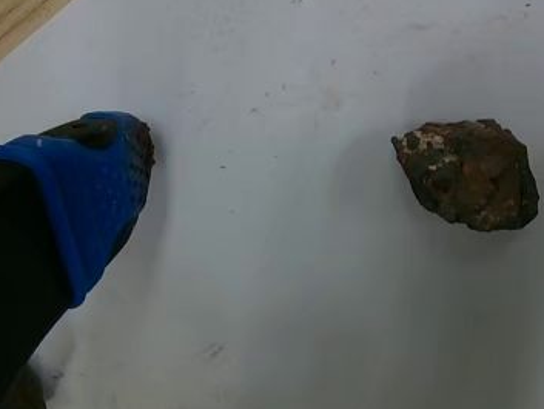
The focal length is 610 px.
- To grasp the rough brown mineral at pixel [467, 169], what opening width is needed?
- roughly 2.0 cm
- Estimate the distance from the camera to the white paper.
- roughly 13.1 cm
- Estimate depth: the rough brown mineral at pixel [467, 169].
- roughly 10.0 cm
